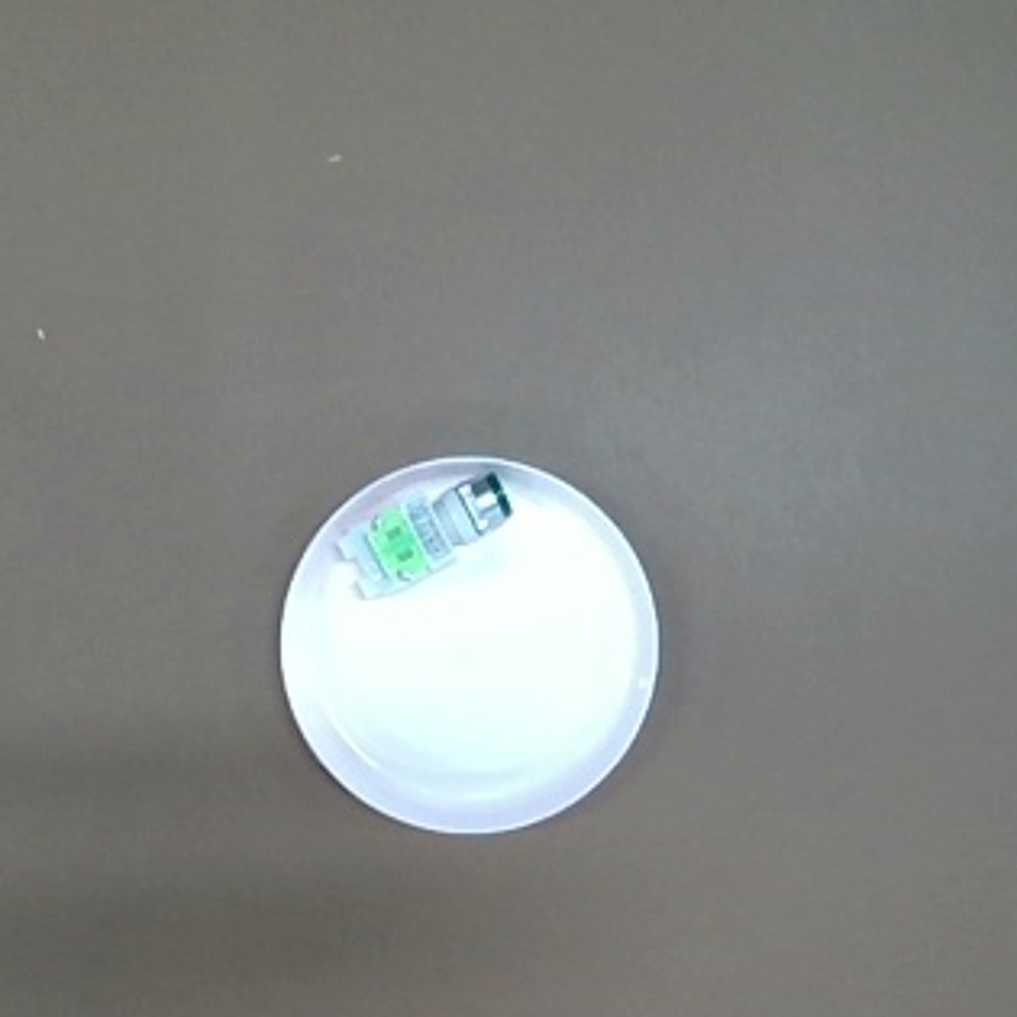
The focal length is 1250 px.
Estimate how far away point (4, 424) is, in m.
0.615
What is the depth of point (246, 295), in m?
0.610
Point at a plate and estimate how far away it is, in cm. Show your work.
Location: (472, 702)
Edges: (282, 645), (657, 645)
Apparent span = 657 - 282 = 375 px
Real span: about 18.4 cm
Depth = focal length * real span / apparent span = 1250 * 18.4 / 375 = 61.3 cm
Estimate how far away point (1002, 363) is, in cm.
61.6
